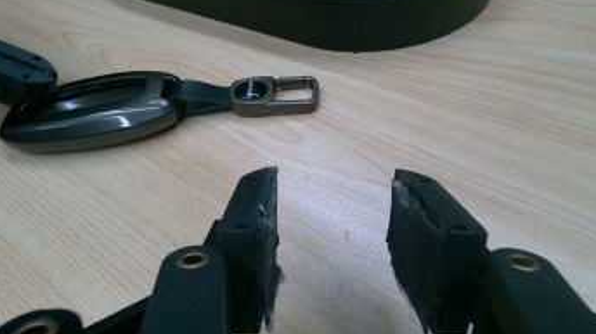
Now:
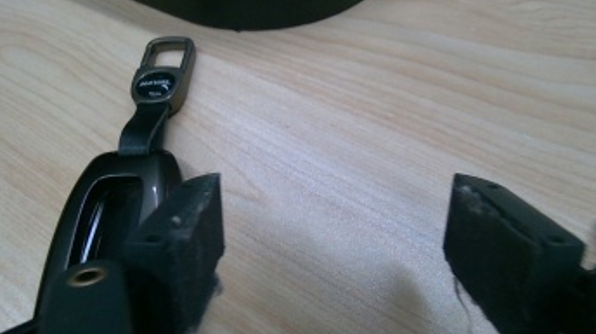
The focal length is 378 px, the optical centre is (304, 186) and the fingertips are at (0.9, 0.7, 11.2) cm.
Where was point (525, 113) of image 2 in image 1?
out of view
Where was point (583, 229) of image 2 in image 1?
out of view
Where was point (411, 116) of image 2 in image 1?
[531, 116]
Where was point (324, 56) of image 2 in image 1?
[439, 69]
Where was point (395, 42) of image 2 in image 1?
[505, 55]
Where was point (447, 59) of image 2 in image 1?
[560, 68]
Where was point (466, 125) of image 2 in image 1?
[590, 123]
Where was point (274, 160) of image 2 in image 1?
[403, 153]
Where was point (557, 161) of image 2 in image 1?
out of view
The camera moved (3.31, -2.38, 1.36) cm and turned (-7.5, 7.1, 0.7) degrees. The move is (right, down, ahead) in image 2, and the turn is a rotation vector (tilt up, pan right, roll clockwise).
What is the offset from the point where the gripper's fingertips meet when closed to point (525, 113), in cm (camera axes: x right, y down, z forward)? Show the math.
In image 1: out of view, so can't triangulate
Depth by eye ~ 15.0 cm
Right of the camera = (x - centre x) * depth / focal length = (525 - 304) * 15.0 / 378 = 8.8 cm
Down from the camera = (y - centre y) * depth / focal length = (113 - 186) * 15.0 / 378 = -2.9 cm
Offset = (right, down, depth) - fingertips = (8.8, -2.9, 15.0) - (0.9, 0.7, 11.2) = (7.9, -3.6, 3.8) cm
Is that point where the fingertips would close? no
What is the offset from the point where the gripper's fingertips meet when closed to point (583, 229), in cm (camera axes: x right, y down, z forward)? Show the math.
In image 1: out of view, so can't triangulate
Depth by eye ~ 12.6 cm
Right of the camera = (x - centre x) * depth / focal length = (583 - 304) * 12.6 / 378 = 9.3 cm
Down from the camera = (y - centre y) * depth / focal length = (229 - 186) * 12.6 / 378 = 1.4 cm
Offset = (right, down, depth) - fingertips = (9.3, 1.4, 12.6) - (0.9, 0.7, 11.2) = (8.4, 0.7, 1.4) cm
Is that point where the fingertips would close? no
